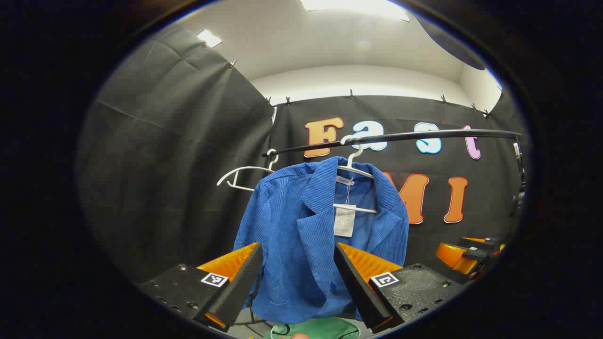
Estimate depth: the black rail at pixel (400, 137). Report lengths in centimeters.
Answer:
Around 27.9 centimeters
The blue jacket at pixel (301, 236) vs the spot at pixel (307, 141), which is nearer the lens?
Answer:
The blue jacket at pixel (301, 236)
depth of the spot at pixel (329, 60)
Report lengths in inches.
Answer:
Around 71.6 inches
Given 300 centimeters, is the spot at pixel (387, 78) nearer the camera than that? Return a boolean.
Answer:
True
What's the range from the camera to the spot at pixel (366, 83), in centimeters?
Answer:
Around 147.0 centimeters
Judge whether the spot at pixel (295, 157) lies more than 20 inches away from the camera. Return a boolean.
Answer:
True
